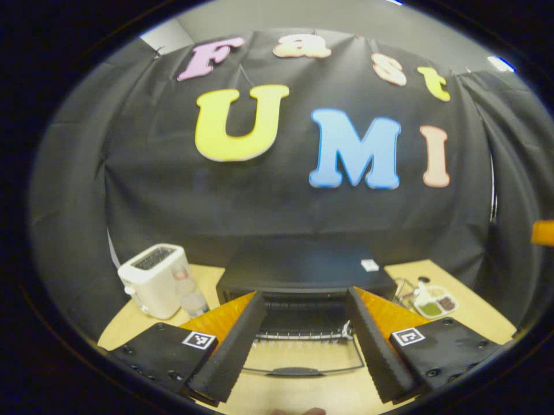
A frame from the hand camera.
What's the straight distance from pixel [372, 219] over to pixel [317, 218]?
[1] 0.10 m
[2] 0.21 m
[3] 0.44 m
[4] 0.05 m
2
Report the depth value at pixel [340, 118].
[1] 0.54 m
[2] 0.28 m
1
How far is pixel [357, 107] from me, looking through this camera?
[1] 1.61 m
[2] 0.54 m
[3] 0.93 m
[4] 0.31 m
2
